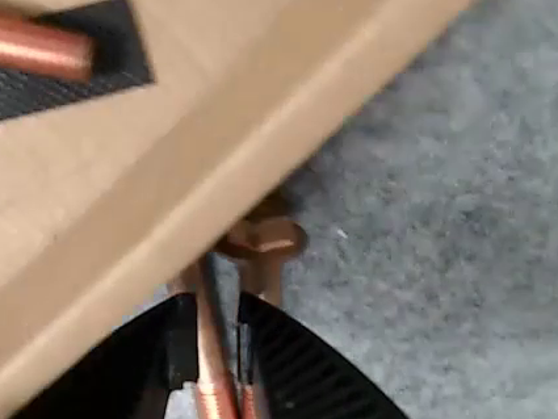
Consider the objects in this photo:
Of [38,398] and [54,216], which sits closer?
[38,398]

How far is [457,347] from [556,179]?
4.4cm

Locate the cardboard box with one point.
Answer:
[213,155]

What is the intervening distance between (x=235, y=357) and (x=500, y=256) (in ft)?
0.21

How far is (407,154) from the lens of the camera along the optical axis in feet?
0.42

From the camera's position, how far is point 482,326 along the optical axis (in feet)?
0.47

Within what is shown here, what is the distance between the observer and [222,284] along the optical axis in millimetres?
141

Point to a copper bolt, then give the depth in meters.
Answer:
[261, 244], 0.127 meters

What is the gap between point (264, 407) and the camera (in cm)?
10.3

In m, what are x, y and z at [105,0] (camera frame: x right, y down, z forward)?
(-0.034, -0.041, 0.115)

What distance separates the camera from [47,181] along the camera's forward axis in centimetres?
12.9

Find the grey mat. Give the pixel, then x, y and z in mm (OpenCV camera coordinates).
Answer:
(499, 168), at (45, -8, 129)

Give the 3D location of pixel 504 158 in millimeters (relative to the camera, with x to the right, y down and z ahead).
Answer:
(46, -10, 128)

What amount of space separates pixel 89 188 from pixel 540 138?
0.10 m

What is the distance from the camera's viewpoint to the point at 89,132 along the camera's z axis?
0.12 metres

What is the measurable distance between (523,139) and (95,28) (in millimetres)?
89

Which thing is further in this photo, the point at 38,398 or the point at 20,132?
the point at 20,132

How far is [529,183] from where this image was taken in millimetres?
130

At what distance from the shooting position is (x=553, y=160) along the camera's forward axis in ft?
0.42
